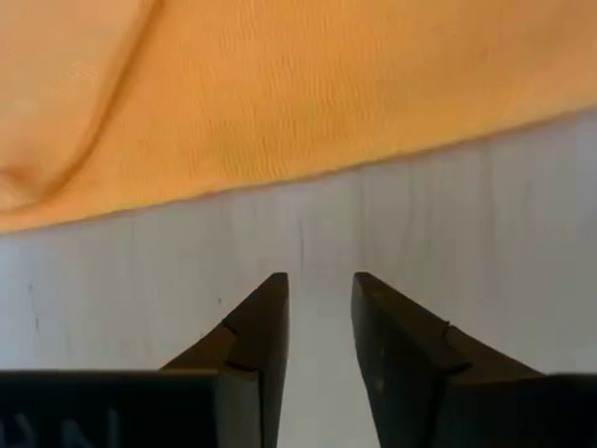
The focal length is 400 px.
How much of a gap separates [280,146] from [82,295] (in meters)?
0.115

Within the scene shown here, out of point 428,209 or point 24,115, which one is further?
point 24,115

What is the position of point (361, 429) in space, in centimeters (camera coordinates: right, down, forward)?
(2.3, 7.6, 14.9)

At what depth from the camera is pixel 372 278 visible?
102 mm

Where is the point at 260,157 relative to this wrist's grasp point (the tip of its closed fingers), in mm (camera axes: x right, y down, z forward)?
(-19, -44, 36)

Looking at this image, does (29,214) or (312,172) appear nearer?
(312,172)

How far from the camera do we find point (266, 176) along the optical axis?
5.73 inches

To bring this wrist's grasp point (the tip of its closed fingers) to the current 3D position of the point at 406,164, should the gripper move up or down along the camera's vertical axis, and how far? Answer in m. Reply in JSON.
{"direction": "up", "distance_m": 0.040}

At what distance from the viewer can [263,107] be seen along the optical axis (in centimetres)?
14.3

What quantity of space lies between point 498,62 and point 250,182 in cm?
8.7

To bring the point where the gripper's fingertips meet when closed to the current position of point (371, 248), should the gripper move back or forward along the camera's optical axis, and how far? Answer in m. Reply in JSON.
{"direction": "forward", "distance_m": 0.033}

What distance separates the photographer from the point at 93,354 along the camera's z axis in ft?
0.588

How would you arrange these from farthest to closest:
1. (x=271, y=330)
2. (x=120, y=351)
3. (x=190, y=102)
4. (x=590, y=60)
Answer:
(x=120, y=351) > (x=190, y=102) > (x=590, y=60) > (x=271, y=330)

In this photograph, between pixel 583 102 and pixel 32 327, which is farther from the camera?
pixel 32 327

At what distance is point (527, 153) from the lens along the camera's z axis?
0.421 feet

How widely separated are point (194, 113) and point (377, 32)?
2.77 inches

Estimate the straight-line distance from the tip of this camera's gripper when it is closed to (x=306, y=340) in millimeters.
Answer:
48

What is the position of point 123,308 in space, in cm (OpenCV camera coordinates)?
(-7.7, 3.7, 17.3)

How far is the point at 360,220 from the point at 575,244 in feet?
0.217

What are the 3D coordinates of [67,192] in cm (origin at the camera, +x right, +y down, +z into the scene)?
(-10.0, -1.4, 16.9)

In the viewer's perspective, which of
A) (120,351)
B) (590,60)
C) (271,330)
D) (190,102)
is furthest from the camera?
(120,351)

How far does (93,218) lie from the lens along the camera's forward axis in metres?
0.173

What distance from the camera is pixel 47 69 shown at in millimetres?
160

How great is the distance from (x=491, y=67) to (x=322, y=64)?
0.052 metres

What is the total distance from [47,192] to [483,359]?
178 millimetres

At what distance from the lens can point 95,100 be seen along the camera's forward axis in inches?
6.25

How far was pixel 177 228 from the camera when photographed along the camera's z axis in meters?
0.163
